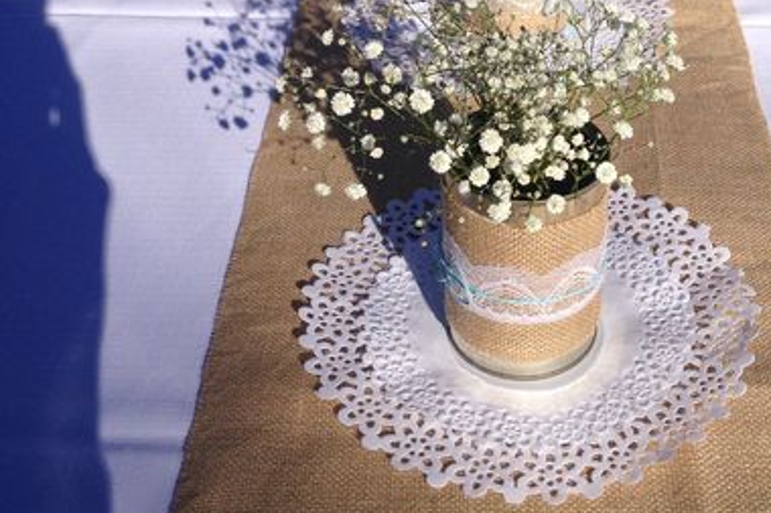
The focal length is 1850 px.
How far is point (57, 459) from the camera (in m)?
0.973
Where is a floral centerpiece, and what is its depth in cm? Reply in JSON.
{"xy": [494, 147], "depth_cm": 88.6}
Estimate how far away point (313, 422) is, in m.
0.983
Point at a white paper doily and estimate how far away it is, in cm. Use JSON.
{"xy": [552, 418], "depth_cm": 96.5}
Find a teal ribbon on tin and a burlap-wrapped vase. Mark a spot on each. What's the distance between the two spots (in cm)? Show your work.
Teal ribbon on tin: at (508, 301), depth ≈ 95.0 cm
Burlap-wrapped vase: at (524, 282), depth ≈ 93.7 cm
Offset in the image plane ≈ 1.3 cm
Depth offset = 95.0 − 93.7 = 1.3 cm
Distance = √(offset in the image plane² + depth offset²) = √(1.3² + 1.3²) = 1.8 cm
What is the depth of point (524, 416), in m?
0.967
